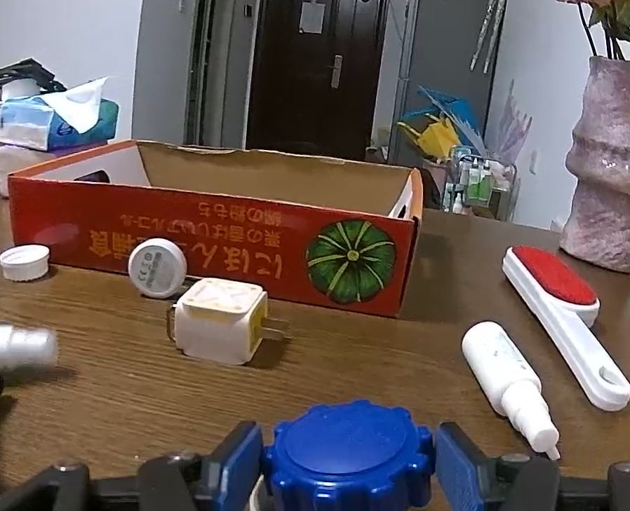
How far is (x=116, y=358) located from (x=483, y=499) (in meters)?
0.237

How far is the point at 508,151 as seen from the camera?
2274mm

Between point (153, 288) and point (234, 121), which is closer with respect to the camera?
point (153, 288)

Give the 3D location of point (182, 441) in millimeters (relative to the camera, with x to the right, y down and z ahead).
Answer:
(-60, 81, 217)

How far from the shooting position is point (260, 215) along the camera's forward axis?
34.8 cm

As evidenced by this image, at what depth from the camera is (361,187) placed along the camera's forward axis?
559mm

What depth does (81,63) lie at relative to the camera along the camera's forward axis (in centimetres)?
268.9

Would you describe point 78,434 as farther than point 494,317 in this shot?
No

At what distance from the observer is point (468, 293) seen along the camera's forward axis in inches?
16.38

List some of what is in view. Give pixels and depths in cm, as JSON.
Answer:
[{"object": "blue-capped bottle", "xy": [344, 467], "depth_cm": 12.2}]

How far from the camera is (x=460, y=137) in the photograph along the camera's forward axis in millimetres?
2596

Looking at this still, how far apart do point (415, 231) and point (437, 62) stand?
2882mm

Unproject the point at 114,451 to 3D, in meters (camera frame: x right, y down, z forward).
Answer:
(-0.088, 0.083, 0.204)

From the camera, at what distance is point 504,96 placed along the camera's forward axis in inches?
99.46

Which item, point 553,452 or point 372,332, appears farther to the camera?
point 372,332

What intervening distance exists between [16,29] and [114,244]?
316.9 centimetres

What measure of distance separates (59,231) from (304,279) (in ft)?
0.665

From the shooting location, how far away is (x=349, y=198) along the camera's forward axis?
565mm
